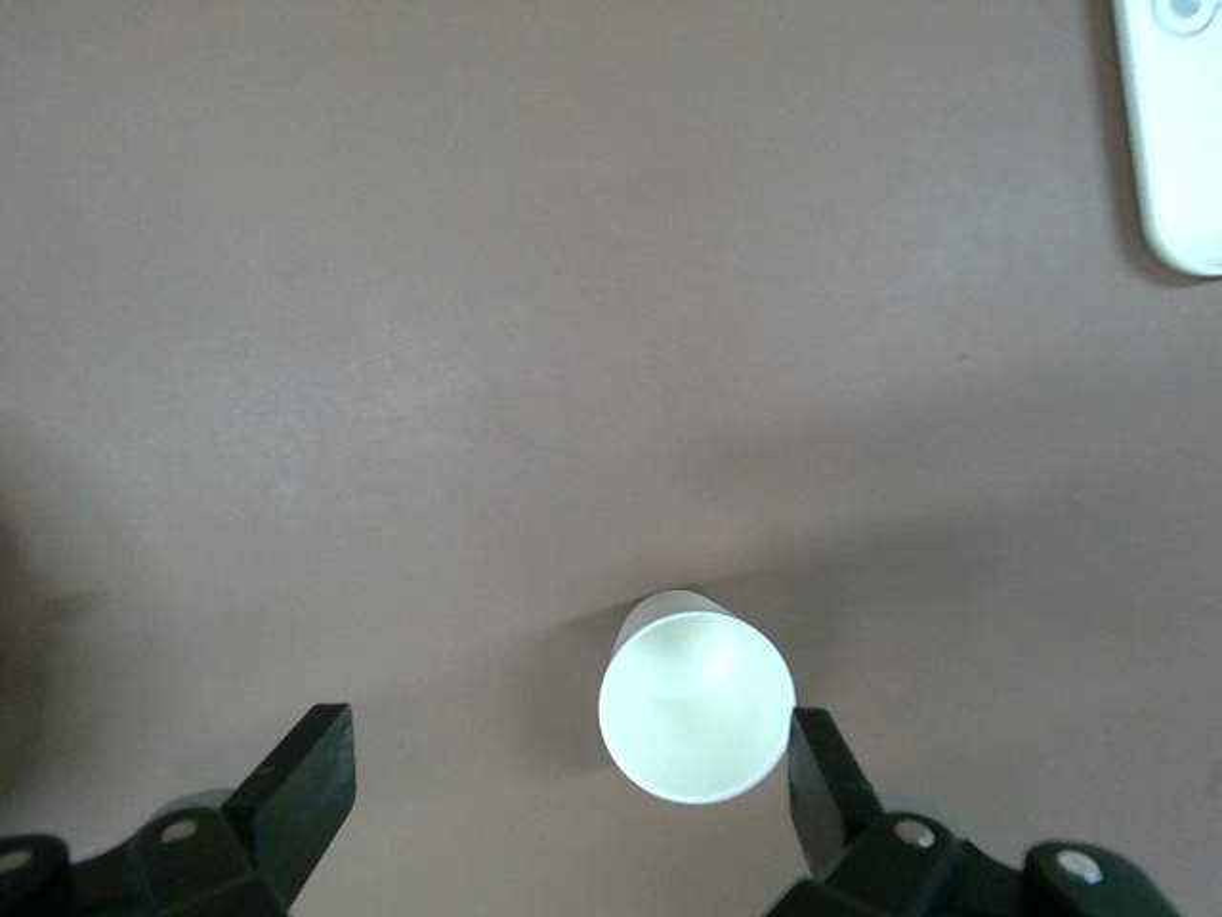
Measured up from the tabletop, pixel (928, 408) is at zero centimetres.
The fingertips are twenty centimetres off the tabletop.
